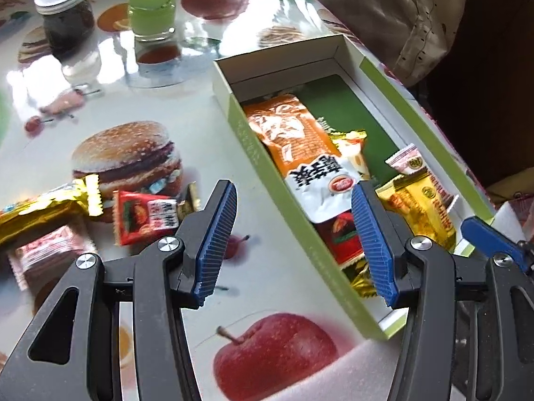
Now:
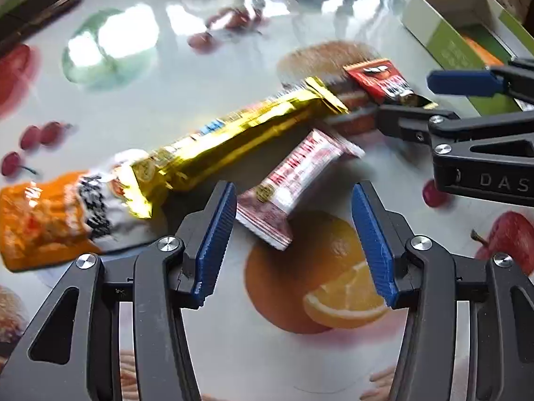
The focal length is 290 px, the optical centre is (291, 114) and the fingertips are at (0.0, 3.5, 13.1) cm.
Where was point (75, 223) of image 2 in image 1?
out of view
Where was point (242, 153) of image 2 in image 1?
[27, 230]
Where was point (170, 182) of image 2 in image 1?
out of view
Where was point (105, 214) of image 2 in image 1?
out of view
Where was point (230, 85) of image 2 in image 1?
[41, 168]
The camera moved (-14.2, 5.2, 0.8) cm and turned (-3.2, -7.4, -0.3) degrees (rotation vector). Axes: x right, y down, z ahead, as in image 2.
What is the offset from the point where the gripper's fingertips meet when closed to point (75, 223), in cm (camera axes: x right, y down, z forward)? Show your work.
Same point in image 1: out of view, so can't triangulate
Estimated depth ~ 11.3 cm
Right of the camera ~ -11.3 cm
Down from the camera ~ 5.7 cm
Offset = (right, down, depth) - fingertips = (-11.3, 5.7, 11.3) - (0.0, 3.5, 13.1) = (-11.3, 2.2, -1.8) cm
Between the fingers? no
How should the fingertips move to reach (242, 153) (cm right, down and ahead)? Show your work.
Same point in image 1: (27, 230)
Lens distortion: too large to triangulate
Estimated depth ~ 14.6 cm
Right of the camera = (x - centre x) * depth / focal length = (242 - 291) * 14.6 / 290 = -2.5 cm
Down from the camera = (y - centre y) * depth / focal length = (153 - 114) * 14.6 / 290 = 2.0 cm
Offset = (right, down, depth) - fingertips = (-2.5, 2.0, 14.6) - (0.0, 3.5, 13.1) = (-2.5, -1.5, 1.5) cm
Between the fingers? no
